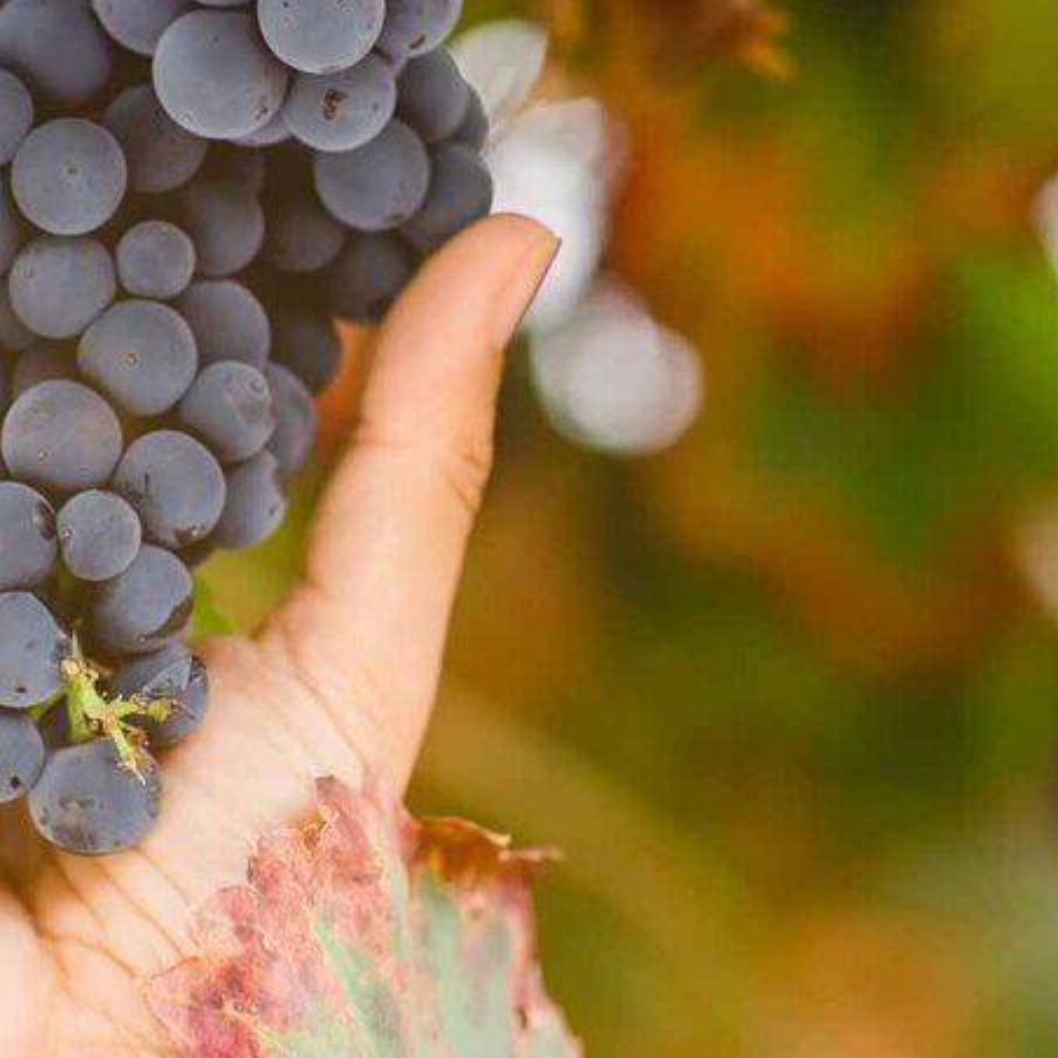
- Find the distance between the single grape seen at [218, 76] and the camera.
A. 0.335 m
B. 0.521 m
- A
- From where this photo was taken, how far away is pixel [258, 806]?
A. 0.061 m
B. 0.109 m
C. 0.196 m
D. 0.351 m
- D
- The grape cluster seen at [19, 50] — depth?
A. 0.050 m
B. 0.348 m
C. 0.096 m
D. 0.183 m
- B
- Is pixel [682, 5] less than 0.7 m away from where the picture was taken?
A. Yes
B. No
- A
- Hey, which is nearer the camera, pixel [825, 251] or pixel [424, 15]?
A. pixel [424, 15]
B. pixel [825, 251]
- A
